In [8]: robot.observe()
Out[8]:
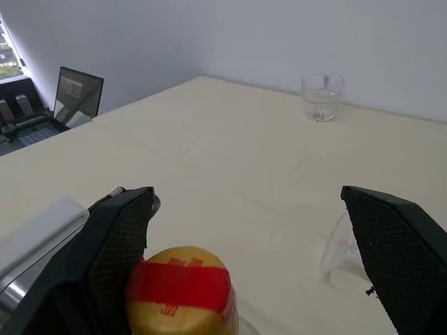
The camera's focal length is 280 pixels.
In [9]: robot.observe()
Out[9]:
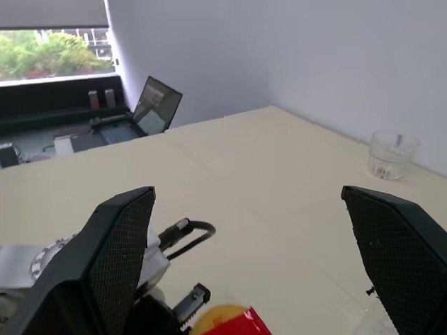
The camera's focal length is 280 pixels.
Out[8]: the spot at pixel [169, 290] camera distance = 0.07 m.
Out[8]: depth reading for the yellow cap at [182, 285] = 0.08 m.
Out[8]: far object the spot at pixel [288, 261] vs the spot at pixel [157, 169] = The spot at pixel [157, 169].
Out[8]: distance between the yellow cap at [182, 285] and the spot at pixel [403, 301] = 0.06 m.
